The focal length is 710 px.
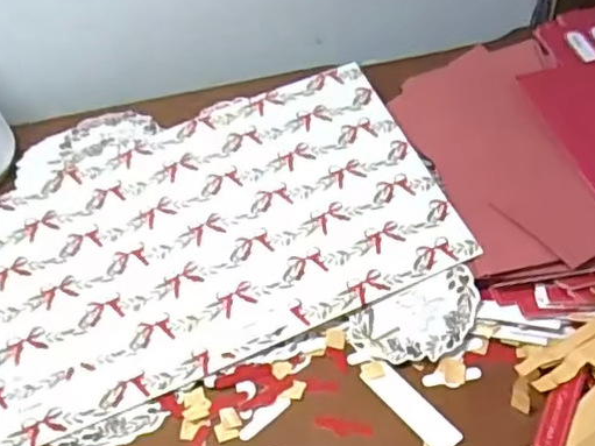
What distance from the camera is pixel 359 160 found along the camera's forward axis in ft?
1.398

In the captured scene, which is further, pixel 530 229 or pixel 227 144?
pixel 227 144

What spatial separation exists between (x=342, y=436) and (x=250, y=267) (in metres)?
0.109

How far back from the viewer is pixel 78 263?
1.369ft

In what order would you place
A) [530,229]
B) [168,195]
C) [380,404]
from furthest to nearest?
1. [168,195]
2. [530,229]
3. [380,404]

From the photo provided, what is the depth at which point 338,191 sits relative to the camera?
413mm

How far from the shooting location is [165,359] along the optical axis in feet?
1.204

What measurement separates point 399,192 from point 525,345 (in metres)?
0.115

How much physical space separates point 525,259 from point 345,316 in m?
0.101

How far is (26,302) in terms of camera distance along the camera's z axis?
0.407 metres

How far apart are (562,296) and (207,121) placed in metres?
0.244

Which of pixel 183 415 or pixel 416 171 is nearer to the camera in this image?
pixel 183 415

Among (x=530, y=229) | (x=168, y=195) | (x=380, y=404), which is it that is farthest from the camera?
(x=168, y=195)

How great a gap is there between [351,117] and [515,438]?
0.226 metres

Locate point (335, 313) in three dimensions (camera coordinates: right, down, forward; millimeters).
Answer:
(21, 47, 365)

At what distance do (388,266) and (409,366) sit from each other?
0.187ft

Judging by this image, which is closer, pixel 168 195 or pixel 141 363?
pixel 141 363

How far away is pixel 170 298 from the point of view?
0.389m

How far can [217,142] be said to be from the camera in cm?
45.3

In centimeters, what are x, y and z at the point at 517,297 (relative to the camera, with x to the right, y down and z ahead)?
(11.6, 3.9, 36.0)

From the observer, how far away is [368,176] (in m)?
0.418

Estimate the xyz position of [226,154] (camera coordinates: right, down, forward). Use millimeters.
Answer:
(-40, -40, 446)

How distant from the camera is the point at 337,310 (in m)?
0.366
